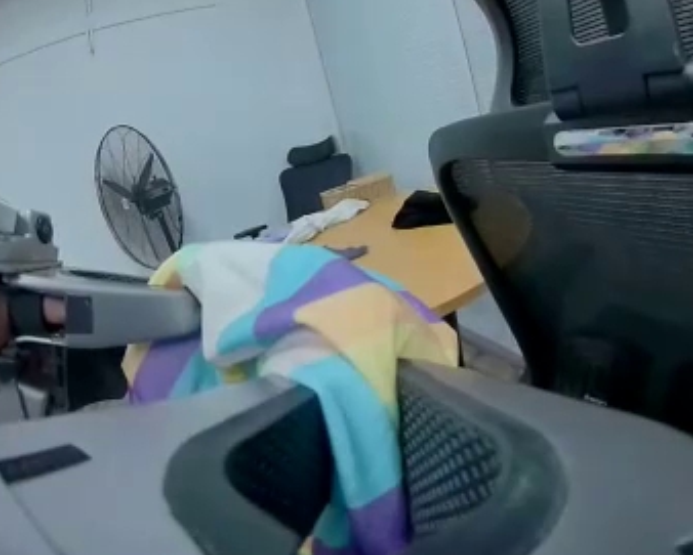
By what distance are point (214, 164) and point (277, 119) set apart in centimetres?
49.2

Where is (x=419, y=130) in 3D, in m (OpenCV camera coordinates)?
(0.301, -0.607, 1.161)

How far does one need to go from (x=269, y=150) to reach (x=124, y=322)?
1922 millimetres

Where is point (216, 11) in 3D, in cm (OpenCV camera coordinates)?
(-89.1, -161.7, 143.9)

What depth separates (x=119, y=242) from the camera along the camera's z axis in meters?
1.591

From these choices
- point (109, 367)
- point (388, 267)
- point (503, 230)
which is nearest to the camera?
point (109, 367)

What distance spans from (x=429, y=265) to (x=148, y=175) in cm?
141.4

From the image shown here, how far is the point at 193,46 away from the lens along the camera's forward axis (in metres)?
1.473

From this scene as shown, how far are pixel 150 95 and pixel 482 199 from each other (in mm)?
2019

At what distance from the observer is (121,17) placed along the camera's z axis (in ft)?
4.113

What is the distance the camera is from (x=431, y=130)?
1102 mm

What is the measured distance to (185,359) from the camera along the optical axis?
0.523 ft

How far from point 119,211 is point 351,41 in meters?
1.574

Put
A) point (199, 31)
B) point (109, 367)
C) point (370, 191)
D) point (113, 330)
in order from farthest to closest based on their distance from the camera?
point (199, 31) > point (370, 191) > point (109, 367) > point (113, 330)

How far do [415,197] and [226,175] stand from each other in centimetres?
139.3

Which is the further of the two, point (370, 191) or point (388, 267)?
point (370, 191)

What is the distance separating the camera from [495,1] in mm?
171

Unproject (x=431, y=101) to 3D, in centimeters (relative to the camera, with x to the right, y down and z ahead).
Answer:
(32.2, -66.5, 102.0)

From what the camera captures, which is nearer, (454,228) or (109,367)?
(109,367)

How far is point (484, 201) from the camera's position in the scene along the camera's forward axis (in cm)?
29.0

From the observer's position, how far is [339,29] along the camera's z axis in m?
1.294

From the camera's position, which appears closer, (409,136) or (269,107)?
(409,136)

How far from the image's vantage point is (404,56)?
40.01 inches
